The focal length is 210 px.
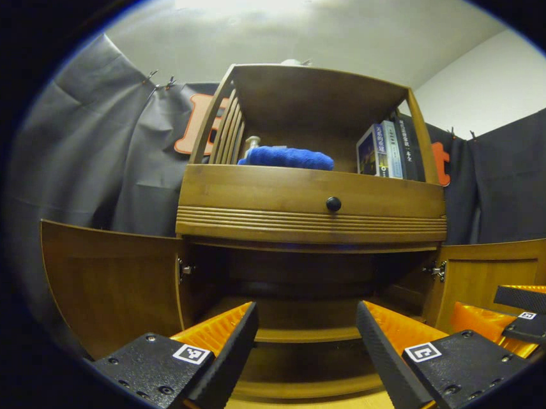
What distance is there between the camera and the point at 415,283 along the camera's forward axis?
362 mm

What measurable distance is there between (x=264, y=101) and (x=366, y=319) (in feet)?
2.435

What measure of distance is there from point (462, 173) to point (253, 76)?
3.400ft

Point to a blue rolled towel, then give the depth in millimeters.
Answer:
[289,158], 376 millimeters

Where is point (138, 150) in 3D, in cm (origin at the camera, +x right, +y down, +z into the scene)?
(-53.3, -23.5, 64.6)

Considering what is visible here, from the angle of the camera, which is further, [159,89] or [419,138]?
[159,89]

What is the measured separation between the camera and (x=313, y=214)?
0.319m

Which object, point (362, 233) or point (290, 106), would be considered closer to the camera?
point (362, 233)

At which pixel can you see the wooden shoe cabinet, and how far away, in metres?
(314, 215), 0.319 metres

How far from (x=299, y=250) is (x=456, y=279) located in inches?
12.03

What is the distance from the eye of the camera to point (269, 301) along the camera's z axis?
20.69 inches

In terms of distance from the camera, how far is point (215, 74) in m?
0.893

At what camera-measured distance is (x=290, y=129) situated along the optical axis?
2.482 ft

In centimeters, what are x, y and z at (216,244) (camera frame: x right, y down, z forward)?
(-9.5, 7.4, 32.4)

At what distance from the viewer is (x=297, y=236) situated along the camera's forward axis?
31.3 cm

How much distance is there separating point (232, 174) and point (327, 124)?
54.3 cm

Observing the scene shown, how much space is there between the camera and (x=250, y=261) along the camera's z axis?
0.626 m

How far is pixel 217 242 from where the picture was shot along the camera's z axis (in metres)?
0.324

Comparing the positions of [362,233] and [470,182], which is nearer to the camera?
[362,233]
